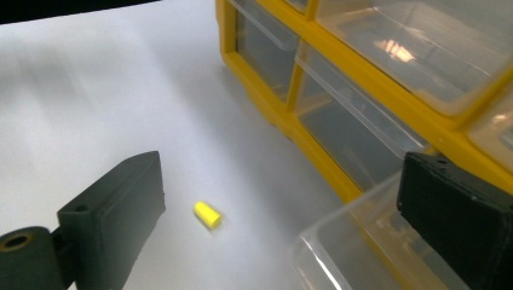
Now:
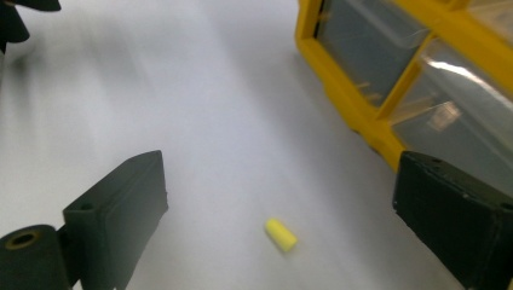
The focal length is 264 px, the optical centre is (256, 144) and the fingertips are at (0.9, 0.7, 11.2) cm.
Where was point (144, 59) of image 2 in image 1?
[83, 80]
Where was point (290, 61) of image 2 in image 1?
[220, 74]
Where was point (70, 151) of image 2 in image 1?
[8, 166]
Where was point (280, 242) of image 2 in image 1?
[206, 220]
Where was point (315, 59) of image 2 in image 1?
[237, 69]
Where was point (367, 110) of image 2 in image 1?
[279, 106]
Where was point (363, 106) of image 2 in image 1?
[276, 103]
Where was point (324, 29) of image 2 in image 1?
[244, 44]
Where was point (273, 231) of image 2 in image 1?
[201, 212]
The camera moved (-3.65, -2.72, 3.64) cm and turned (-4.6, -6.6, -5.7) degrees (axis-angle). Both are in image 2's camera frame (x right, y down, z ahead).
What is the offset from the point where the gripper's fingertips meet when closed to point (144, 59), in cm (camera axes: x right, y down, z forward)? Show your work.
Match in image 1: (83, 80)
Lens distortion: small, but there's too little parallax to triangulate reliably
Depth: about 28.8 cm
Right of the camera = (x - centre x) * depth / focal length = (144 - 256) * 28.8 / 264 = -12.2 cm
Down from the camera = (y - centre y) * depth / focal length = (59 - 144) * 28.8 / 264 = -9.3 cm
Offset = (right, down, depth) - fingertips = (-12.2, -9.3, 28.8) - (0.9, 0.7, 11.2) = (-13.1, -10.0, 17.6) cm
Between the fingers? no
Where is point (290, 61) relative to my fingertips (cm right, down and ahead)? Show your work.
Match in image 1: (220, 74)
Lens distortion: small
Without the rotation = (220, 74) rotated by (4.6, 6.6, 5.7) degrees = (258, 50)
Parallax in x = 258 - 290 = -32 px
Pixels from centre = 258 - 256 = 2 px
Depth = (focal length * move right - pixels from centre * move ahead) / parallax = (264 * (-3.65) - 2 * 3.64) / (-32) = (-963.6 - 7.28) / (-32) = -970.88 / (-32) = 30.3 cm
Right of the camera = (x - centre x) * depth / focal length = (290 - 256) * 30.3 / 264 = 3.9 cm
Down from the camera = (y - centre y) * depth / focal length = (61 - 144) * 30.3 / 264 = -9.5 cm
Offset = (right, down, depth) - fingertips = (3.9, -9.5, 30.3) - (0.9, 0.7, 11.2) = (3.0, -10.2, 19.1) cm
Between the fingers? no
